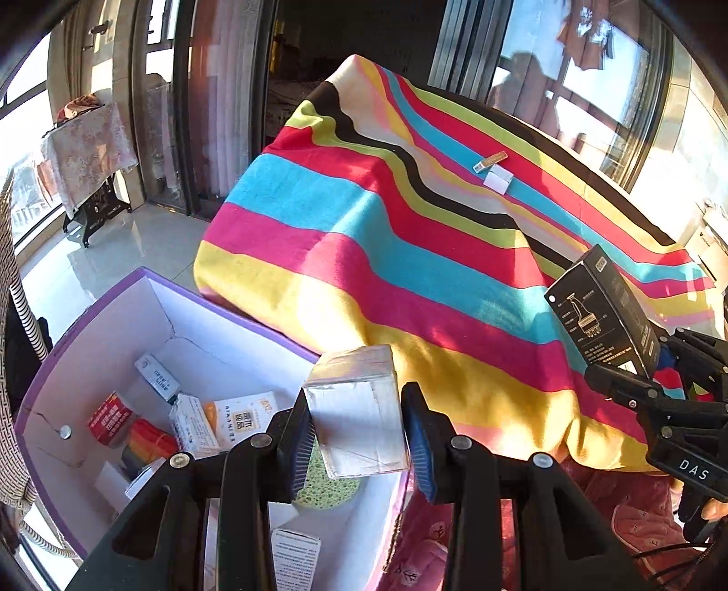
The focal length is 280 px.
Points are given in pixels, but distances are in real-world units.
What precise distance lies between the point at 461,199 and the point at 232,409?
38.9cm

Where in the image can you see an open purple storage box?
(91,318)

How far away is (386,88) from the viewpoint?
35.0cm

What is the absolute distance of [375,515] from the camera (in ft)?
0.56

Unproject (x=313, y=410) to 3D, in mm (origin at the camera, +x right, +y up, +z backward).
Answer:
(-17, -35, -97)

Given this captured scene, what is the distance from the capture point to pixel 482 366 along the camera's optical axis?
16.7 cm

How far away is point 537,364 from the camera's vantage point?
179 millimetres

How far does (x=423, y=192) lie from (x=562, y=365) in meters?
0.27

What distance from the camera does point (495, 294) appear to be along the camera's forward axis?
0.23 meters

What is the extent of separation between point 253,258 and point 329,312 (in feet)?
0.24

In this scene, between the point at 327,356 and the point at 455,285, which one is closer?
the point at 327,356

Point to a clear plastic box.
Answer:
(357, 409)

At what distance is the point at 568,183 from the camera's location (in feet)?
1.46

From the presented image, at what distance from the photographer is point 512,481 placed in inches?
2.47

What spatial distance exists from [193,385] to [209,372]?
0.083ft

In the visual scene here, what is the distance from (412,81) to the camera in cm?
46.8

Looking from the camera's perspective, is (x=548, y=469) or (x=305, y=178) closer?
(x=548, y=469)

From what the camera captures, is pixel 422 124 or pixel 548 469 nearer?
pixel 548 469

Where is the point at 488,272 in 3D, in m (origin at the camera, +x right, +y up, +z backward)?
(0.122, 0.039, -0.245)
